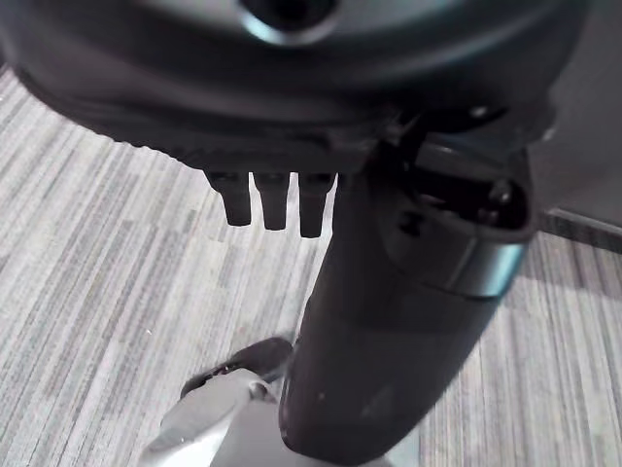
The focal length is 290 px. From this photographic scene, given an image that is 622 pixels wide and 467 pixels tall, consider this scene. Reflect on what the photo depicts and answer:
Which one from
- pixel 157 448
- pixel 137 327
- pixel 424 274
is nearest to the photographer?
pixel 424 274

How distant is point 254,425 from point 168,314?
0.43 m

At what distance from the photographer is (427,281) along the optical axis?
0.07 metres

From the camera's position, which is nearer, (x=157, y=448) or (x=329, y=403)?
(x=329, y=403)

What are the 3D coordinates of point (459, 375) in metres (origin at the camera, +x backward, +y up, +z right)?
(-0.689, -0.306, 0.350)

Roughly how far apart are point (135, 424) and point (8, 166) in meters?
0.61

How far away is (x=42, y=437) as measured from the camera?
47.3 cm

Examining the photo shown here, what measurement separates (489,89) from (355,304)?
0.05 meters

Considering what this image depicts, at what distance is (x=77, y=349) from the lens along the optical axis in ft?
1.74

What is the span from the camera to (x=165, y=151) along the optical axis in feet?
0.22

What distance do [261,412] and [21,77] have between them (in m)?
0.25

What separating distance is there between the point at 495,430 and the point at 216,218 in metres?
0.80

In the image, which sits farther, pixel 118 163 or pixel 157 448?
pixel 118 163

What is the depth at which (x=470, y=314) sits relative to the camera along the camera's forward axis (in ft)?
0.23

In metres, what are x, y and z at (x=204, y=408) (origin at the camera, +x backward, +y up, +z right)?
(-0.288, -0.161, -0.105)

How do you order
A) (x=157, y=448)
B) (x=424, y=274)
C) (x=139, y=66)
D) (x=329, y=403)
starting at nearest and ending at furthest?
(x=139, y=66) < (x=424, y=274) < (x=329, y=403) < (x=157, y=448)

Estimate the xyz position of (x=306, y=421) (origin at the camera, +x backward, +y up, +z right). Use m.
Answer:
(-0.128, -0.077, -0.002)

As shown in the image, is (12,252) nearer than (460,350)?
No

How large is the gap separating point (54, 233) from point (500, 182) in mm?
777

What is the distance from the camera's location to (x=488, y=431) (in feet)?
2.15

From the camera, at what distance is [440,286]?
0.214 feet

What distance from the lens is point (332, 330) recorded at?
0.09 meters

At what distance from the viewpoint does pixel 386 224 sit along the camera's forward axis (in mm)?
66
